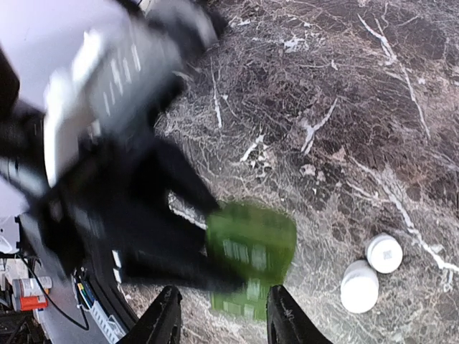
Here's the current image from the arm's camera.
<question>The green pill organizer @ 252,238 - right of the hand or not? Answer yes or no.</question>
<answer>Yes</answer>
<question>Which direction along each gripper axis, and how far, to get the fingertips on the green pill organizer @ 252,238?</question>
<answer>12 mm to the right / 20 mm up / 15 mm forward</answer>
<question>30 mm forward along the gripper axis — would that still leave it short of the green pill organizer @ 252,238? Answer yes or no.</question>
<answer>No</answer>
